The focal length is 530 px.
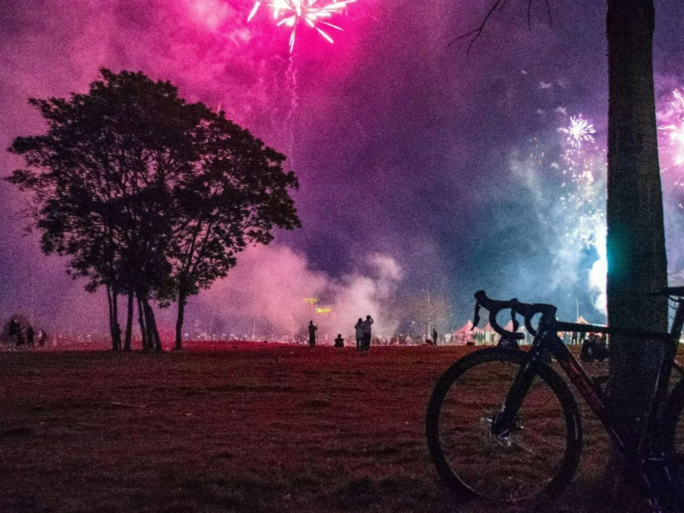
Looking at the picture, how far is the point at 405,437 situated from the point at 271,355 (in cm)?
1886

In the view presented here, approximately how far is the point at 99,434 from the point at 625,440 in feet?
14.5

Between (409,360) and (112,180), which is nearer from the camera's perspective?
(409,360)

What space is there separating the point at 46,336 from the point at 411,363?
42239mm

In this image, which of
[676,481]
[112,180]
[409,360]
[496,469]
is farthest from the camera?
[112,180]

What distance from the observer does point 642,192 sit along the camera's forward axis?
4.00m

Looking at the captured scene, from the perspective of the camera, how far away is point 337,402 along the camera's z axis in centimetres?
790

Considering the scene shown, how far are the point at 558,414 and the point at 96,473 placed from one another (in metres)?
3.10

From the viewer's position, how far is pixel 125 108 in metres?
25.3

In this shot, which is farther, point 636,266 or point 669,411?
point 636,266

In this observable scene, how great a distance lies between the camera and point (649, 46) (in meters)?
4.18

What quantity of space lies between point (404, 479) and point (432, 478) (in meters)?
0.21

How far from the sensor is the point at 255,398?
8.15m

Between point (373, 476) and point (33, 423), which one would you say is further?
point (33, 423)

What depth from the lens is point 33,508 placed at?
2.94 meters

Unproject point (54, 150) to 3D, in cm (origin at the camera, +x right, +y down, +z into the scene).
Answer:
(-1271, -469, 2410)

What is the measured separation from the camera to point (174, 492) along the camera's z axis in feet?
10.9

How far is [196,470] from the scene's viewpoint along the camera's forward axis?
3805mm

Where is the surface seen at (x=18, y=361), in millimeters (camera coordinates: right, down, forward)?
(-10153, 3314, 17169)

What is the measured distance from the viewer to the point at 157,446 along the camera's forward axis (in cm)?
460

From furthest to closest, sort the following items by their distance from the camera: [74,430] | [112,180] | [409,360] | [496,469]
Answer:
[112,180] → [409,360] → [74,430] → [496,469]

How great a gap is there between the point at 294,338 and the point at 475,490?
76245 millimetres

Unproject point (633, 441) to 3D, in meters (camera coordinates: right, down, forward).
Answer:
(1.84, 1.17, 3.32)
